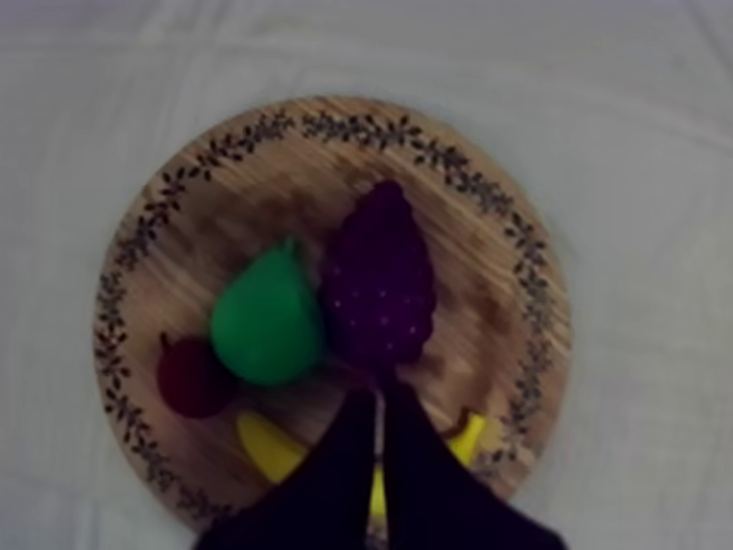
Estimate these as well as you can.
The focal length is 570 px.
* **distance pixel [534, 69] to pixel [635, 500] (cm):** 31
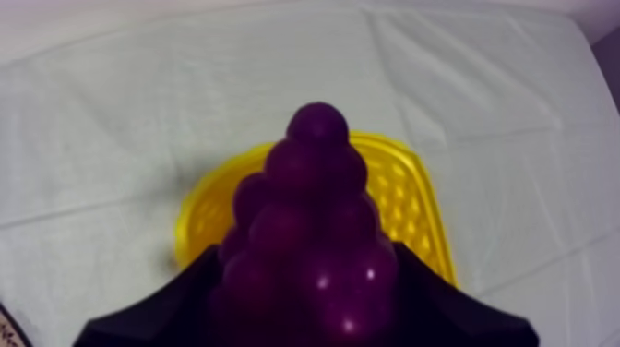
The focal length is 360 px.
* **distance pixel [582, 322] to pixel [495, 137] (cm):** 29
